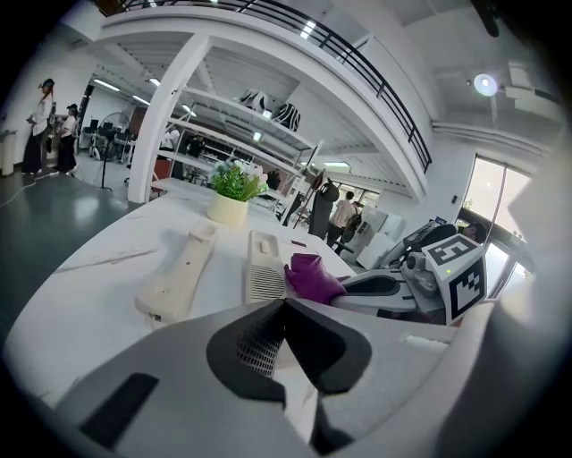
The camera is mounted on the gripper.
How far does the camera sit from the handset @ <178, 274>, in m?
Looks like 0.148 m.
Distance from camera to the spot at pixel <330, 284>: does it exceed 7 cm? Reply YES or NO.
YES.
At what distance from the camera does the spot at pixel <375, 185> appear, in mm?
Maybe 3722 mm.
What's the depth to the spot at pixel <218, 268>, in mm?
It's about 220 mm away.
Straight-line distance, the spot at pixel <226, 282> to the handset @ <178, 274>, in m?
It's about 0.077 m.
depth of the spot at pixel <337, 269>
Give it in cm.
That's 43.0 cm.
